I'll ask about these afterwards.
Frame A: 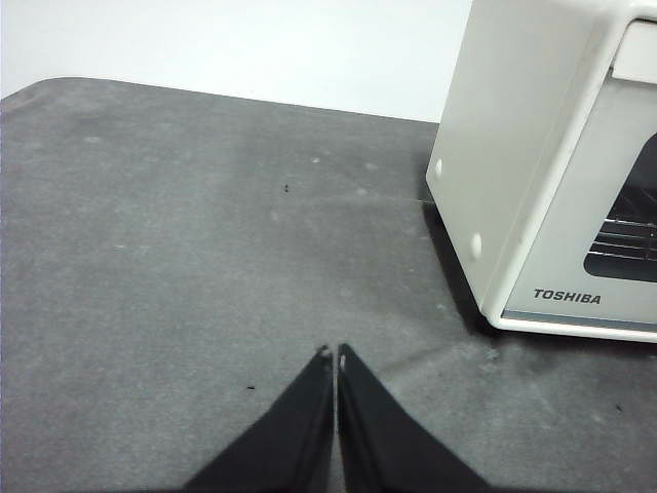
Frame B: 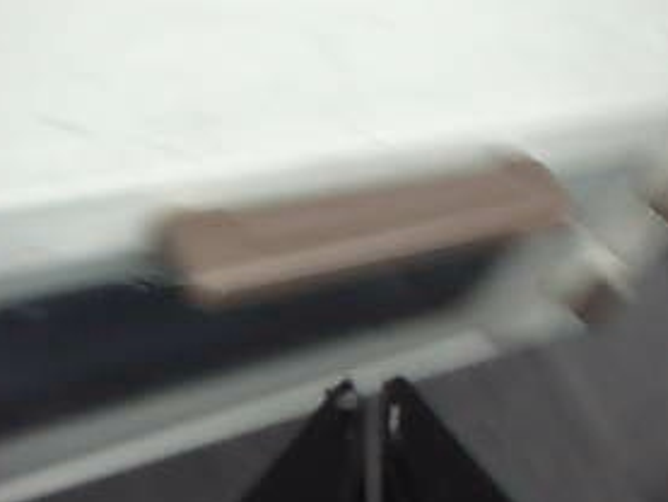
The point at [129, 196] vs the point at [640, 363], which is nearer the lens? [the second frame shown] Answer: the point at [129, 196]
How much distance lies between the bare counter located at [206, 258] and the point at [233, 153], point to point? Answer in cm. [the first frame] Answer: 20.2 cm
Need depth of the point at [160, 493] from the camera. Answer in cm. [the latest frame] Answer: 44.9 cm
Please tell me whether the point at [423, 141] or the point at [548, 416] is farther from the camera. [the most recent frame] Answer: the point at [548, 416]
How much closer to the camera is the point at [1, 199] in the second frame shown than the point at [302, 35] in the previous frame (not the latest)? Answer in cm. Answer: 38.2 cm
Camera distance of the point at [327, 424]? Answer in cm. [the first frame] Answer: 9.8 cm
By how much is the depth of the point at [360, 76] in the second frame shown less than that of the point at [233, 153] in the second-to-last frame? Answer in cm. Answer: 18.8 cm
